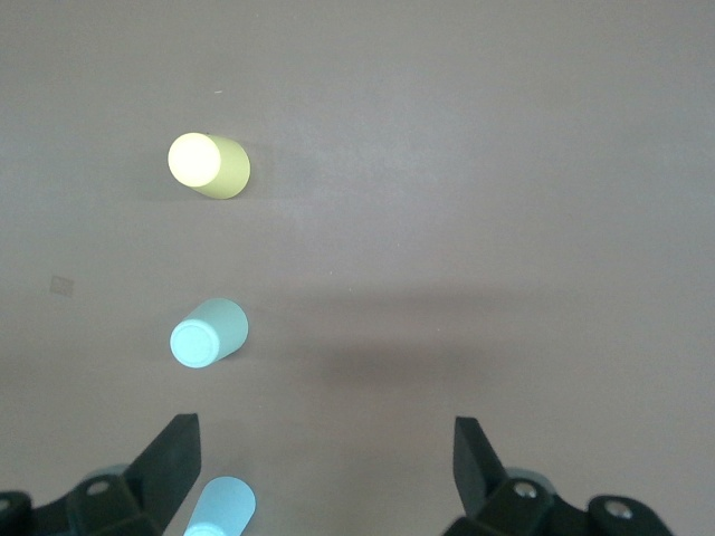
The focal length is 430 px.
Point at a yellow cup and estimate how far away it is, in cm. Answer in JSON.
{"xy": [207, 162], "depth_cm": 45.4}
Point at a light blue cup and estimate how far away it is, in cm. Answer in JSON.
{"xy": [215, 329], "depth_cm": 48.1}
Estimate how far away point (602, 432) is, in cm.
56.3
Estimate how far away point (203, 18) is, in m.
0.52
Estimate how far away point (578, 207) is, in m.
0.53
